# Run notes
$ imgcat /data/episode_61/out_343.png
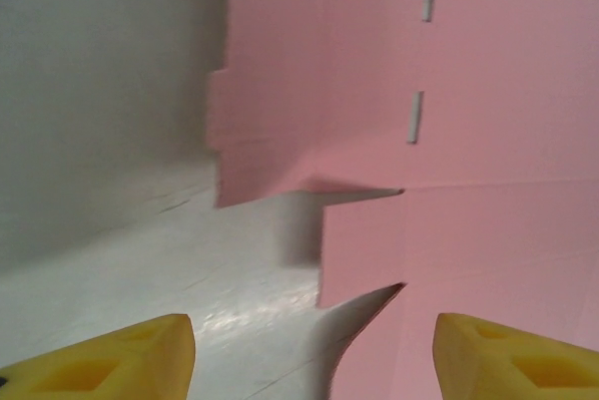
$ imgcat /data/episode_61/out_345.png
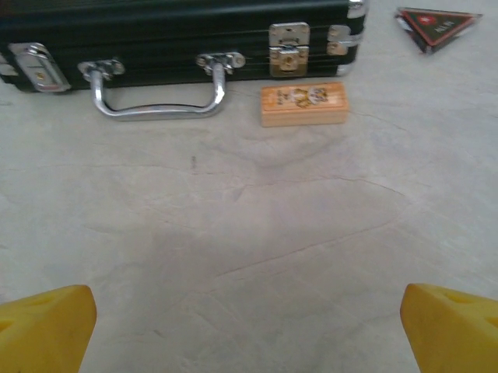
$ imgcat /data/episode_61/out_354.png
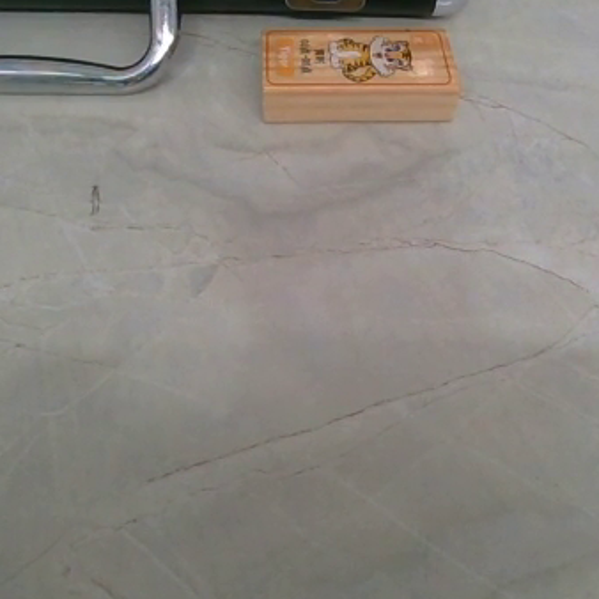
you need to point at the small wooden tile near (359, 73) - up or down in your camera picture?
up
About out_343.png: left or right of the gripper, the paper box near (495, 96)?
right
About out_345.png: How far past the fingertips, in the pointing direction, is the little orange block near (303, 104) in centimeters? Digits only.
14.9
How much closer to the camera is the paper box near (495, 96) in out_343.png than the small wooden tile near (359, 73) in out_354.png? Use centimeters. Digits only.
4.4
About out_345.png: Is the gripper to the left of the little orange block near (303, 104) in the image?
Yep.
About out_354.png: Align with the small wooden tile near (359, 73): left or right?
right
